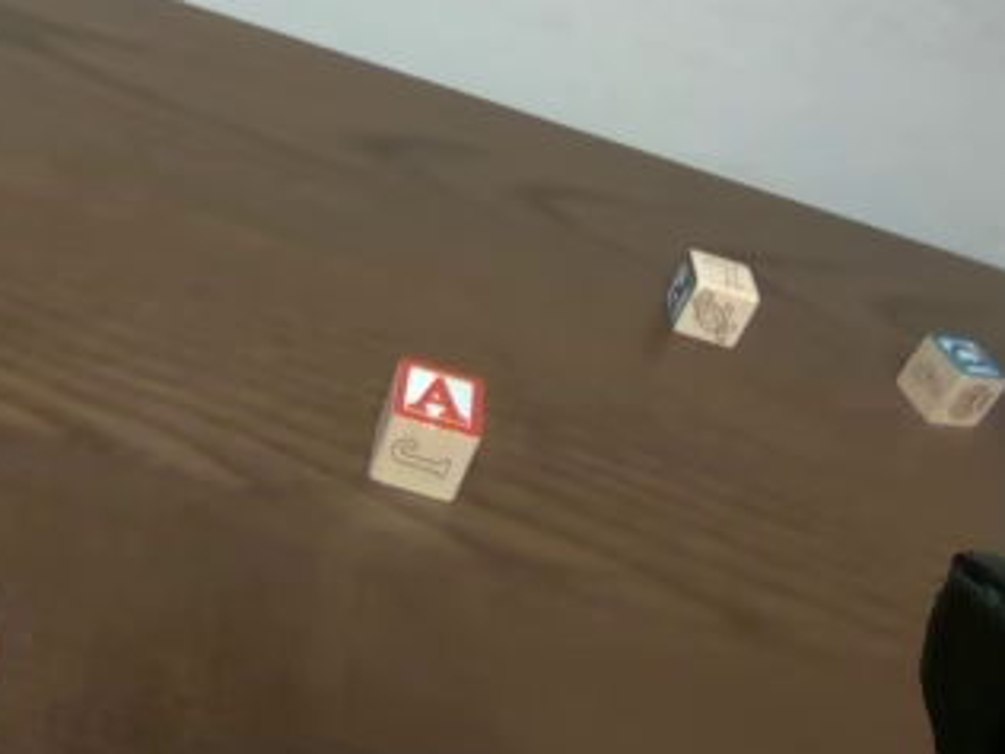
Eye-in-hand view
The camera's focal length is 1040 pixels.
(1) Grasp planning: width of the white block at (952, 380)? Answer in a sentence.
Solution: My estimate is 4.1 centimetres.
